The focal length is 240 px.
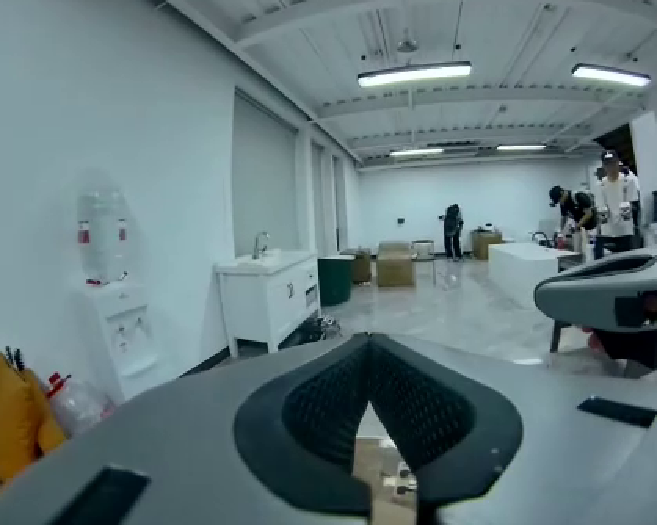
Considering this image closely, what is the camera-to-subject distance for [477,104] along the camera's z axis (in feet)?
9.14

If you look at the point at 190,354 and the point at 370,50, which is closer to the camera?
the point at 190,354

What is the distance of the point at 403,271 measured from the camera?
3.80 metres

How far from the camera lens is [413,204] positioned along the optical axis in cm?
464.3

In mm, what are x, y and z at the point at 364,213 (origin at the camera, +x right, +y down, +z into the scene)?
(788, -1071, 5112)

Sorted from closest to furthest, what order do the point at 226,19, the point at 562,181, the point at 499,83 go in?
the point at 226,19 → the point at 499,83 → the point at 562,181

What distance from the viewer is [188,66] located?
1.40 m

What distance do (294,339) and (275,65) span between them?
113.60 inches

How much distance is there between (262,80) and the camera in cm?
229.1

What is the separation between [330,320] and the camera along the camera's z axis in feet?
7.72

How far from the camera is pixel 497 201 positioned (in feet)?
13.11

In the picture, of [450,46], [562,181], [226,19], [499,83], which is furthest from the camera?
[562,181]

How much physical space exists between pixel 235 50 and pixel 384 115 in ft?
8.71

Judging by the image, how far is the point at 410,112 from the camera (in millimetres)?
3264

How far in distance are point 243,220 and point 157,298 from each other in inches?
48.00

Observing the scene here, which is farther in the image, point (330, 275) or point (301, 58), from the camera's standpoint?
point (330, 275)

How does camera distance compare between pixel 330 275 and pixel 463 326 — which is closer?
pixel 463 326

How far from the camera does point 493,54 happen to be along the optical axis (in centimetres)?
160.6

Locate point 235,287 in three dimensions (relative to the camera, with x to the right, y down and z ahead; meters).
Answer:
(-0.751, 0.214, 1.929)

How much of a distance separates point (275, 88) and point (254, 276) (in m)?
2.37

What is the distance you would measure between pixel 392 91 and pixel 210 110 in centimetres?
247.0

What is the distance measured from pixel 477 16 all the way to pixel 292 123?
2723 mm

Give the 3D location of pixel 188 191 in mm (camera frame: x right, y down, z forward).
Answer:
(-1077, -498, 1662)
